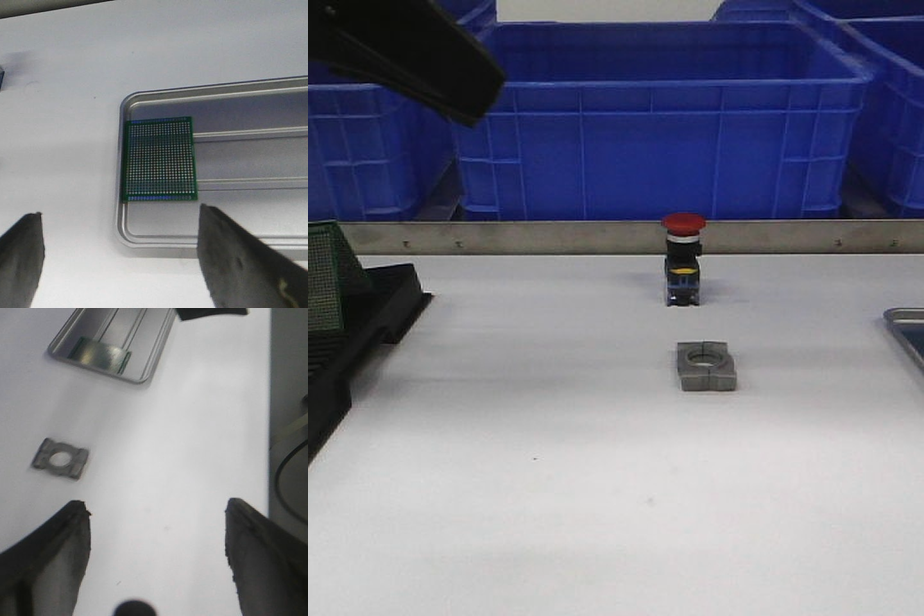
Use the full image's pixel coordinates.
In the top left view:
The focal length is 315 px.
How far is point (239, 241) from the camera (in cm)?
8.7
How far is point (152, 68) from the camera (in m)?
0.329
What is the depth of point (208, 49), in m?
0.326
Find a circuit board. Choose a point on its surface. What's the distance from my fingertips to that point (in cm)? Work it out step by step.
Where the fingertips would meet: pixel (122, 233), depth ≈ 11.7 cm
Circuit board: pixel (160, 160), depth ≈ 27.1 cm
Ahead = object depth - fingertip depth = 27.1 - 11.7 = 15.4 cm
Right of the fingertips ≈ 3.7 cm
Down from the fingertips ≈ -2.0 cm
Straight-line distance = sqrt(ahead^2 + right^2 + down^2) = sqrt(15.4^2 + 3.7^2 + (-2.0)^2) = 16.0 cm
